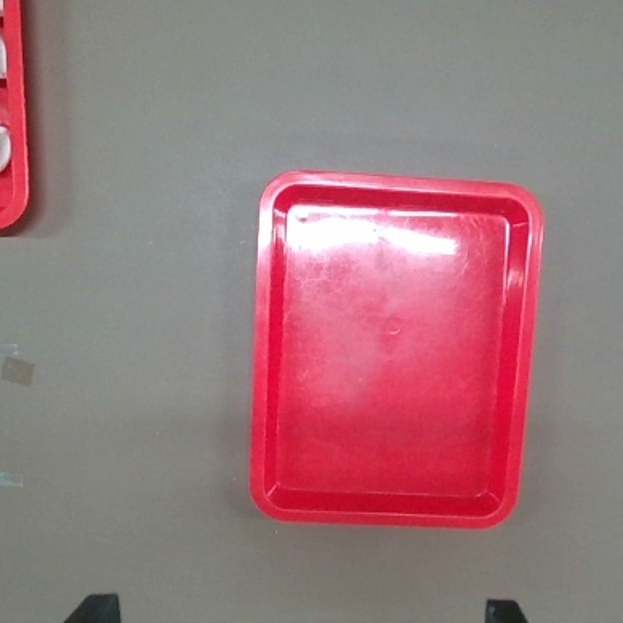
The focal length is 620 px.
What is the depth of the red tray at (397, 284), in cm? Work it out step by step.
Actual span ≈ 32.7 cm
Edge pixels: (386, 522), (403, 178)
Span in pixels = √((403 − 386)² + (522 − 178)²) = 344 px
Depth = focal length × actual span ÷ span in pixels = 620 × 32.7 ÷ 344 = 58.9 cm
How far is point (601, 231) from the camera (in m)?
0.606
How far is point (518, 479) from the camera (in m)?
0.604
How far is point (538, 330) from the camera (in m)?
0.618
